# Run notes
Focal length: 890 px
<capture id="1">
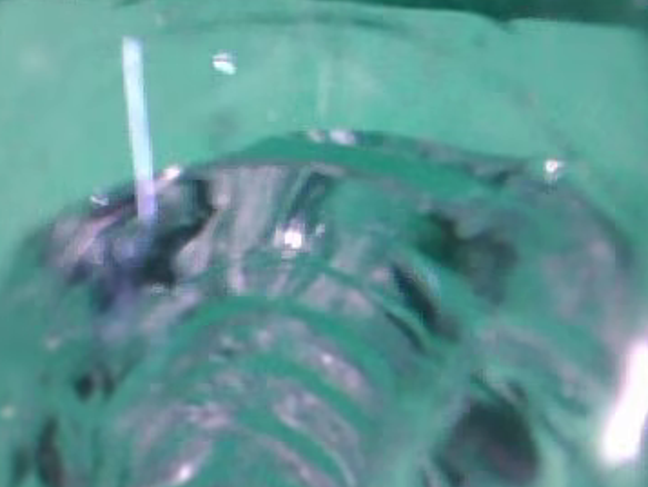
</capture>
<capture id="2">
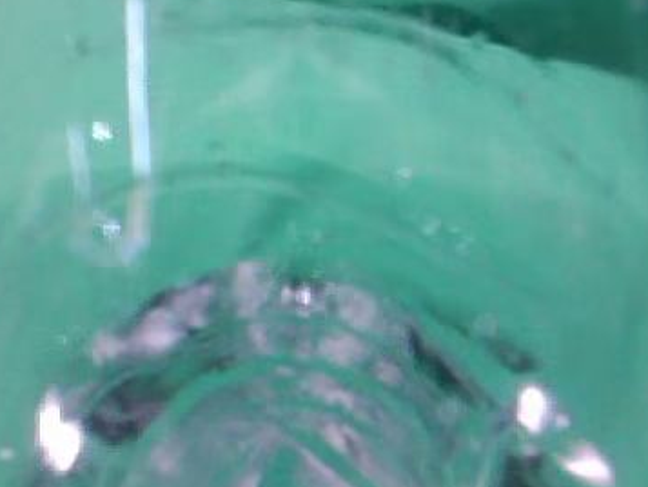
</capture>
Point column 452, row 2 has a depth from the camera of 17.7 inches.
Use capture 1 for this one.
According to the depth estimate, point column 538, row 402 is 8.8 inches from the camera.
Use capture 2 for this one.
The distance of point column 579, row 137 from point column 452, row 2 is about 4.6 inches.
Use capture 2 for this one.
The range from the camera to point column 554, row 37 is 17.2 inches.
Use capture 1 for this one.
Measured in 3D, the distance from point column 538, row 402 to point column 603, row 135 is 5.5 inches.
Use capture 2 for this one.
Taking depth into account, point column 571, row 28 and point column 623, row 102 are 2.4 inches apart.
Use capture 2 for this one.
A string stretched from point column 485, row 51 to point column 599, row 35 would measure 2.2 inches.
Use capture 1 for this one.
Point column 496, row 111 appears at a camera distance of 13.9 inches.
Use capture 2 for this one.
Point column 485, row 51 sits 16.9 inches from the camera.
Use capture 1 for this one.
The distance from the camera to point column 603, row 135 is 12.9 inches.
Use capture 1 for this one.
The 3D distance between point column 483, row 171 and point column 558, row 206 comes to 1.3 inches.
